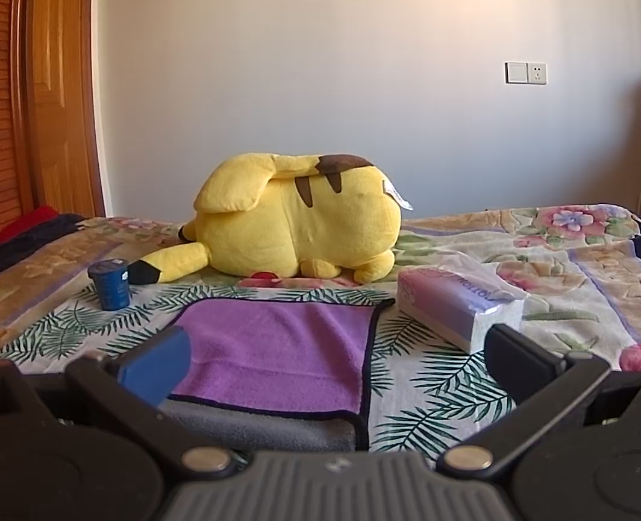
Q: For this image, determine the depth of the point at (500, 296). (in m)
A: 0.481
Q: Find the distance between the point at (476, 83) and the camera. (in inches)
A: 60.7
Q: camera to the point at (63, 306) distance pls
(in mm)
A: 616
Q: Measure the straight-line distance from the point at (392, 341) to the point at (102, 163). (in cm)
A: 187.6
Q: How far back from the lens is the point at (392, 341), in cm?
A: 52.4
